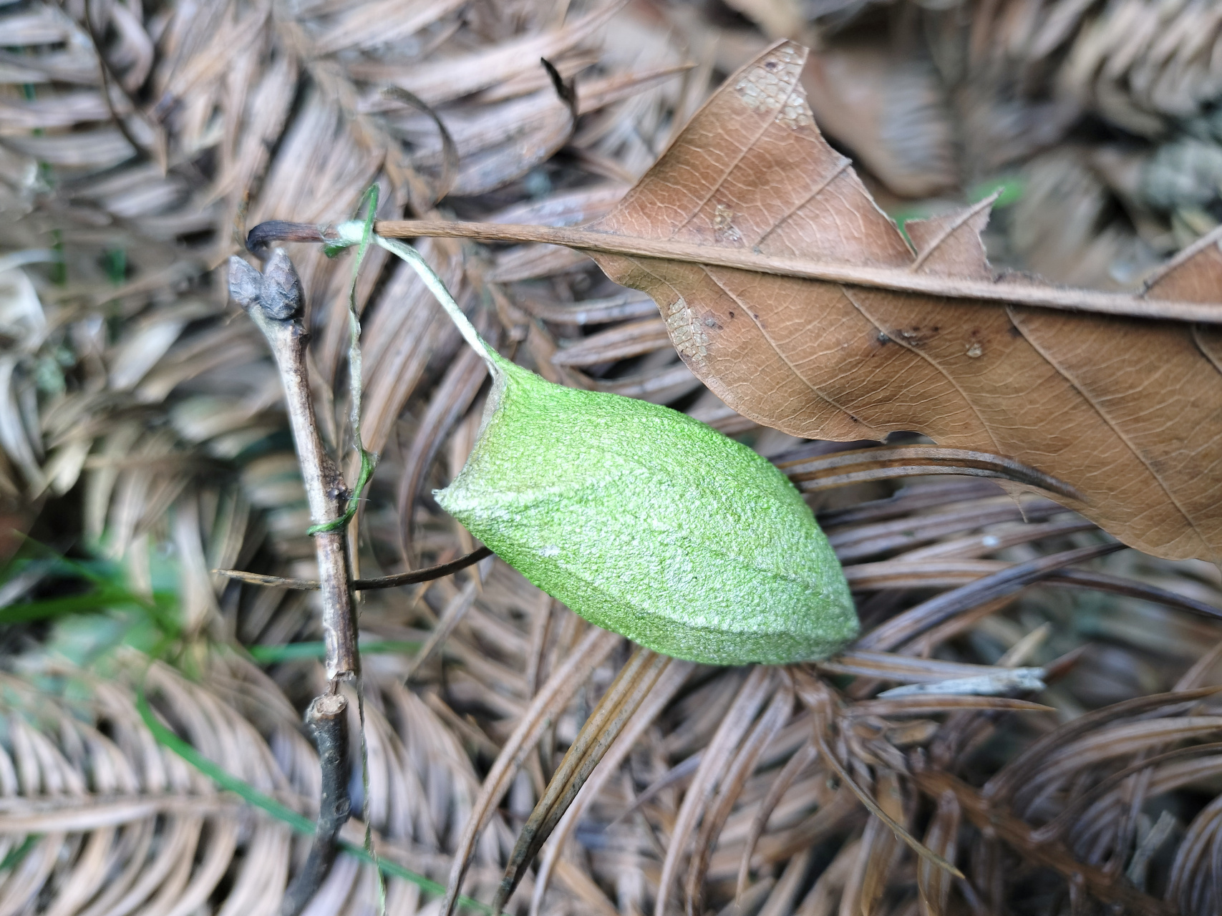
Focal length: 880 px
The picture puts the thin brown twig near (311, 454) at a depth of 0.073 metres.
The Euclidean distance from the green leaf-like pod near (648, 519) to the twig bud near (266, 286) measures 0.037 metres.
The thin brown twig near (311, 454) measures 0.002 metres across.
